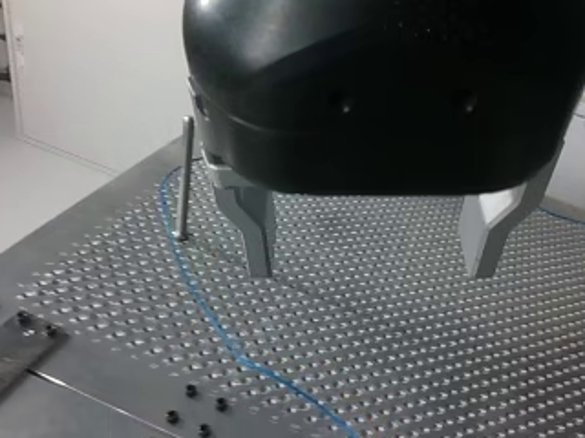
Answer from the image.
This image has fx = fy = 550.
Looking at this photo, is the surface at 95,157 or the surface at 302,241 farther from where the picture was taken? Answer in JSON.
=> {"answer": "surface at 95,157"}
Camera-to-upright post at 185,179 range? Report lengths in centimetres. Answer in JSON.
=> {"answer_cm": 63.4}
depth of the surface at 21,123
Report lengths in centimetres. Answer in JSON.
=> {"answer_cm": 199.8}
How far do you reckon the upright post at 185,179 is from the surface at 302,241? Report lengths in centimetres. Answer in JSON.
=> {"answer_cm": 17.4}
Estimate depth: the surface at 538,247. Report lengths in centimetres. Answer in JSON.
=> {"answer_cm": 82.4}
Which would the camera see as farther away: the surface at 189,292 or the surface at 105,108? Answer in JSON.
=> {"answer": "surface at 105,108"}
